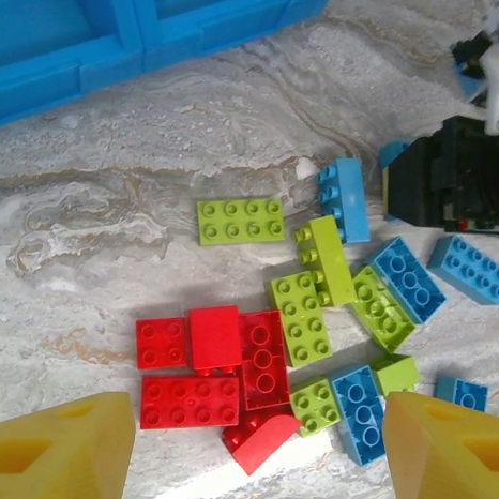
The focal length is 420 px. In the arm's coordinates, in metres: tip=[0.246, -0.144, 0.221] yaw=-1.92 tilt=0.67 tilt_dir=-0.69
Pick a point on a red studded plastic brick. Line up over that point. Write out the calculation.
Red studded plastic brick: pixel (177, 402)
Spot straight below the gripper: (184, 363)
Error right in the picture ≈ -0.004 m
Error up in the picture ≈ -0.025 m
Picture right, in the arm's axes = (cos(yaw), sin(yaw)) = (cos(-1.92), sin(-1.92)) = (-0.342, -0.940)
Picture up, in the arm's axes = (-sin(yaw), cos(yaw)) = (0.940, -0.342)
Move = error right · picture right + error up · picture up = -0.004 · (-0.342, -0.940) + (-0.025) · (0.940, -0.342) = (-0.022, 0.012) m
Goal = tip + move = (0.246, -0.144) + (-0.022, 0.012) = (0.224, -0.132) m
Distance to move = √((-0.022)² + 0.012²) = 0.025 m
Already lined up (within 0.02 m)? 0.025 ≥ 0.02, so no
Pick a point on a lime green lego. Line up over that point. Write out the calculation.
Lime green lego: pixel (229, 222)
Spot straight below the gripper: (184, 363)
Error right in the picture ≈ 0.030 m
Error up in the picture ≈ 0.098 m
Picture right, in the arm's axes = (cos(yaw), sin(yaw)) = (cos(-1.92), sin(-1.92)) = (-0.342, -0.940)
Picture up, in the arm's axes = (-sin(yaw), cos(yaw)) = (0.940, -0.342)
Move = error right · picture right + error up · picture up = 0.030 · (-0.342, -0.940) + 0.098 · (0.940, -0.342) = (0.082, -0.062) m
Goal = tip + move = (0.246, -0.144) + (0.082, -0.062) = (0.328, -0.206) m
Distance to move = √(0.082² + (-0.062)²) = 0.103 m
Already lined up (within 0.02 m)? 0.103 ≥ 0.02, so no
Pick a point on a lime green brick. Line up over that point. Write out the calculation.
Lime green brick: pixel (377, 310)
Spot straight below the gripper: (184, 363)
Error right in the picture ≈ 0.149 m
Error up in the picture ≈ 0.037 m
Picture right, in the arm's axes = (cos(yaw), sin(yaw)) = (cos(-1.92), sin(-1.92)) = (-0.342, -0.940)
Picture up, in the arm's axes = (-sin(yaw), cos(yaw)) = (0.940, -0.342)
Move = error right · picture right + error up · picture up = 0.149 · (-0.342, -0.940) + 0.037 · (0.940, -0.342) = (-0.016, -0.153) m
Goal = tip + move = (0.246, -0.144) + (-0.016, -0.153) = (0.230, -0.297) m
Distance to move = √((-0.016)² + (-0.153)²) = 0.154 m
Already lined up (within 0.02 m)? 0.154 ≥ 0.02, so no
